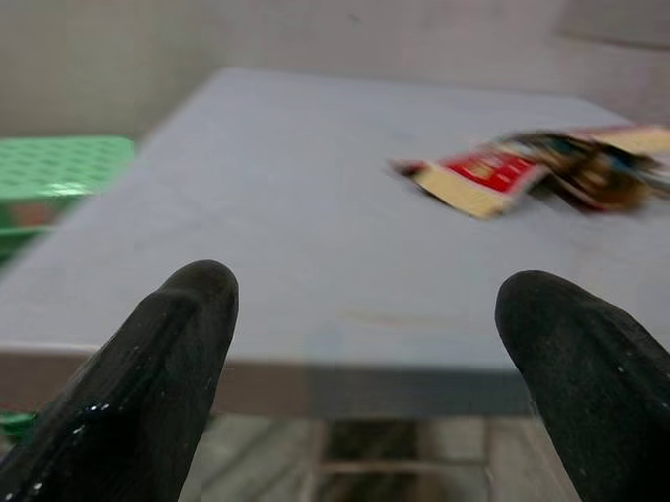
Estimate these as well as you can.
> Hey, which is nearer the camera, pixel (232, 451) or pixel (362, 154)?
pixel (362, 154)
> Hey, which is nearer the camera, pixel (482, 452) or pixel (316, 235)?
pixel (316, 235)
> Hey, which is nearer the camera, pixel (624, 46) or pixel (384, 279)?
pixel (384, 279)
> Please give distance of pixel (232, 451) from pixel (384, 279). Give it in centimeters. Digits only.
80
